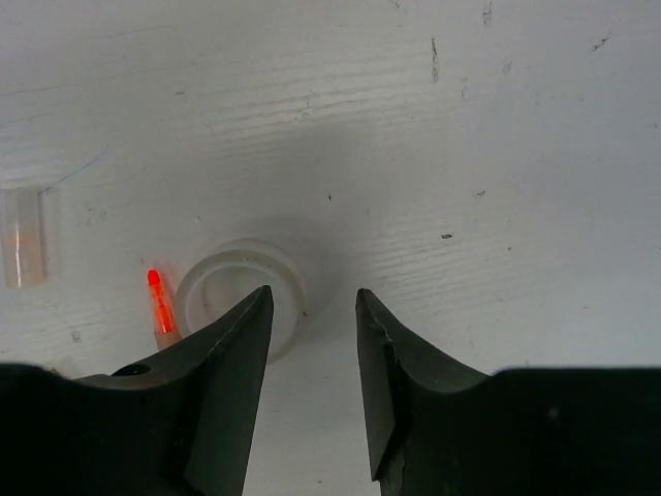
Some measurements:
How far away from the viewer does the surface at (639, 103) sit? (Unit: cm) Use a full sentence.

The z-distance from the camera to the surface at (639, 103) is 15.9 centimeters.

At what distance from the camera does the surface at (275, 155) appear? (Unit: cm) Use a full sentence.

Along the camera's viewing axis, the surface at (275, 155) is 15.8 centimeters out.

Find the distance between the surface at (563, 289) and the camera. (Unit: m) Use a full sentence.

The surface at (563, 289) is at a depth of 0.177 meters.

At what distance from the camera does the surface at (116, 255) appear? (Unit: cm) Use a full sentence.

The estimated depth of the surface at (116, 255) from the camera is 16.6 centimeters.

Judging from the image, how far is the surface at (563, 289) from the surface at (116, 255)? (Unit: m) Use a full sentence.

The direct distance between the surface at (563, 289) and the surface at (116, 255) works out to 0.192 meters.

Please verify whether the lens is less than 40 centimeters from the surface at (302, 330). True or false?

true

